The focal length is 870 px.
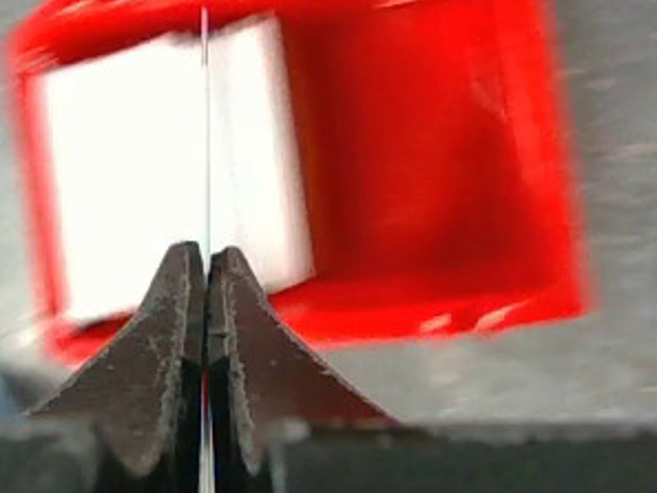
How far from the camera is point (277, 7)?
0.918 ft

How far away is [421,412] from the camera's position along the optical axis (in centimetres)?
33.7

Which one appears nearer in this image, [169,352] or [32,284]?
[169,352]

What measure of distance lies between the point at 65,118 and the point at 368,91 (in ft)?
0.373

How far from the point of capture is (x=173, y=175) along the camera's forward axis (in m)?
0.277

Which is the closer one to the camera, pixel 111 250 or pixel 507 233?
pixel 111 250

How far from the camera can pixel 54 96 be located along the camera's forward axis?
0.278 metres

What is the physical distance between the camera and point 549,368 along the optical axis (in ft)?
1.095

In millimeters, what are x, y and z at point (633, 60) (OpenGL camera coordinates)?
(110, 68, -324)

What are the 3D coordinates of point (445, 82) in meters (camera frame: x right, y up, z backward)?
(0.043, 0.061, -0.325)

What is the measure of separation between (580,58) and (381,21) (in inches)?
2.89

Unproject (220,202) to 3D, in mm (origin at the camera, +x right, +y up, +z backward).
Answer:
(-35, 14, -277)

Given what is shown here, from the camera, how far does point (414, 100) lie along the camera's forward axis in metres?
0.325

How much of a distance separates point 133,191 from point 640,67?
0.187 m

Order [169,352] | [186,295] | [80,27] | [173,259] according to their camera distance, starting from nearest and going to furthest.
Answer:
[169,352] → [186,295] → [173,259] → [80,27]

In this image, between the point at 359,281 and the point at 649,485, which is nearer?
the point at 649,485

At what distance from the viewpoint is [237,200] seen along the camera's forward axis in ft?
0.907

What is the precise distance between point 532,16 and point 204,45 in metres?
0.100

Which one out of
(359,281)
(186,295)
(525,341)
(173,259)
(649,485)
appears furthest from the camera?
(525,341)

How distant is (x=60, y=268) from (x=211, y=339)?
0.640ft

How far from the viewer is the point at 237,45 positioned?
0.897ft

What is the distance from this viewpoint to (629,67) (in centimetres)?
32.4
